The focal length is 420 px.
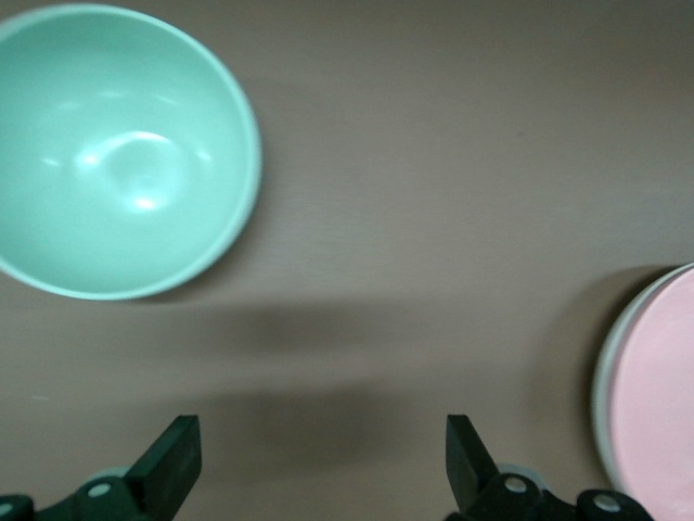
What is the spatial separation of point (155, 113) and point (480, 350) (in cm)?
24.6

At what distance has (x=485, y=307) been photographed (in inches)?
11.08

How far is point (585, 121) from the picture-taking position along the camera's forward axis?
0.297m

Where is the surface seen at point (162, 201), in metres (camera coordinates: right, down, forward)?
(-0.107, -0.036, 0.238)

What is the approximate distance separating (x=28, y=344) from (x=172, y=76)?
169 mm

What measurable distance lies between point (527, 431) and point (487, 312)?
87 mm

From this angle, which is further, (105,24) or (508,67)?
(508,67)

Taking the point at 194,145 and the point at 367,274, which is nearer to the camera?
the point at 194,145

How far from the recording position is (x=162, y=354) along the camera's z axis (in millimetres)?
246

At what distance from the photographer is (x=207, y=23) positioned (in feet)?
0.831

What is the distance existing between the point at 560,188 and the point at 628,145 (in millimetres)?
65

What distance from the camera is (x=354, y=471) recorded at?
264mm

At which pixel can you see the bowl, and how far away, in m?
(114, 147), 0.232 m

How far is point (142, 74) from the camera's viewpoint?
221mm

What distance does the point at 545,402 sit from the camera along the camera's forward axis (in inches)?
11.33

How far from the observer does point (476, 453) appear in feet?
0.397

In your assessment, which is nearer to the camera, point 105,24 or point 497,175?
point 105,24

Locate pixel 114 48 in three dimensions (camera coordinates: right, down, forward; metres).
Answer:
(-0.117, -0.108, 0.207)
